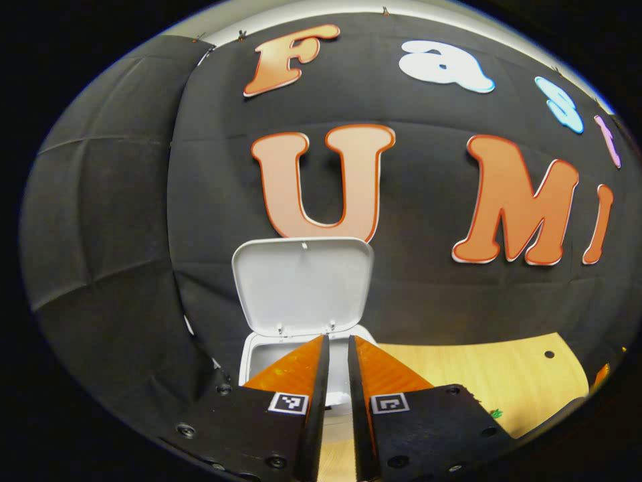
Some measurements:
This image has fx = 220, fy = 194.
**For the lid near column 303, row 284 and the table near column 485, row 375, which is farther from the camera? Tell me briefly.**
The table lies farther out.

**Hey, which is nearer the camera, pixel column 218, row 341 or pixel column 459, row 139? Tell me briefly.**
Pretty sure it's pixel column 459, row 139.

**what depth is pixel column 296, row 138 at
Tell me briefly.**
Somewhere near 0.475 m.

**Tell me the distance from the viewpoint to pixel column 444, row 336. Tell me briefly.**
Somewhere near 0.539 m.

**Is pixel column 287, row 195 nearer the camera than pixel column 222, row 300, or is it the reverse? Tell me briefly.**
Pixel column 287, row 195 sits closer.

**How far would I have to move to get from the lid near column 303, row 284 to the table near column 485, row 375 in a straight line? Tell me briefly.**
They're about 0.678 m apart.

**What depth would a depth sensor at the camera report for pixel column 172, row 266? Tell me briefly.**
About 0.594 m.

